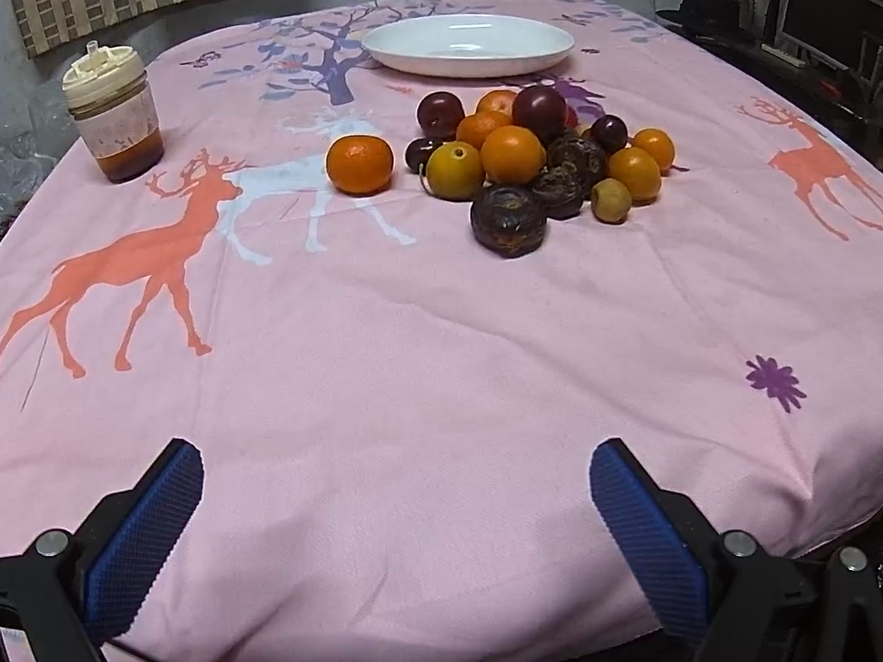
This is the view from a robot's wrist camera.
Q: The dark wrinkled fruit at (505,215) — how wide is it in reality? (in mm) Reply in plain English.
A: I'd put it at 42mm.
Q: Is the white plate at (471,45) farther from the camera than the tangerine at (355,163), or is it the other way around? Reply in plain English.
A: The white plate is farther.
Q: what depth is the dark wrinkled fruit at (505,215) at
(in mm) Reply in plain English.
A: Around 248mm.
Q: Edge to edge, how wide is the tangerine at (355,163)? (in mm) Reply in plain English.
A: 45mm or so.
Q: Not the pixel distance, the real one: how far is the tangerine at (355,163) from the dark wrinkled fruit at (505,215)? (in mm) Reply in plain English.
A: Somewhere around 107mm.
Q: Quick one: depth of the jar at (108,97)? (in mm) Reply in plain English.
A: Roughly 325mm.
